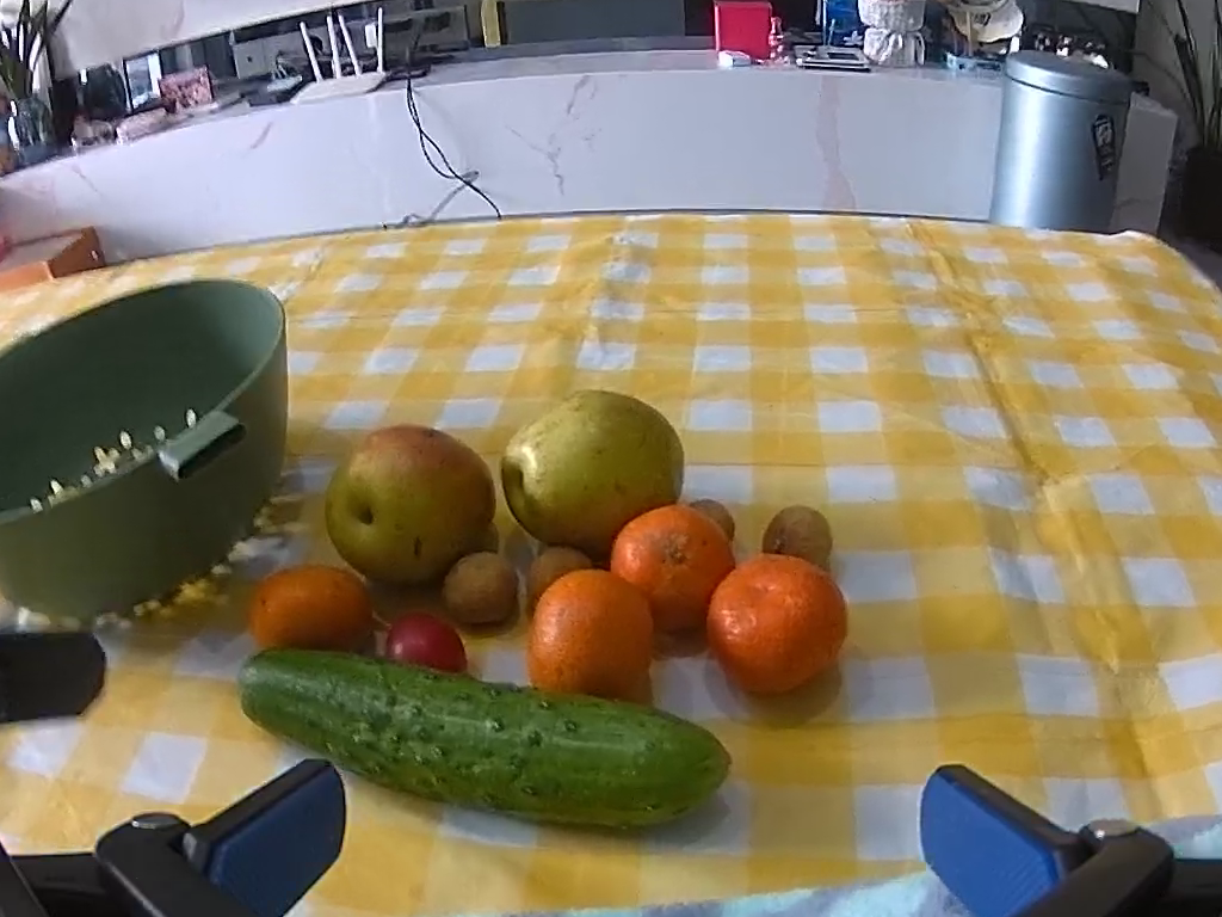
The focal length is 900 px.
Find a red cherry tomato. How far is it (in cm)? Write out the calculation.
Pixel: (426, 641)
Endpoints: (385, 634), (465, 647)
Size in the image = sqrt((465 - 385)**2 + (647 - 634)**2) = 81 px
Real size ~ 2.8 cm
Distance = focal length * real size / size in the image = 900 * 2.8 / 81 = 31.1 cm
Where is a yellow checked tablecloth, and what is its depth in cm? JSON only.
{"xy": [1008, 423], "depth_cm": 41.0}
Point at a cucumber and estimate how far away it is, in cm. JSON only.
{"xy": [483, 740], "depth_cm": 24.7}
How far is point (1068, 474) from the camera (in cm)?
37.7
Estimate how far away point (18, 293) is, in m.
0.68
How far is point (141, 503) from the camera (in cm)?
29.1
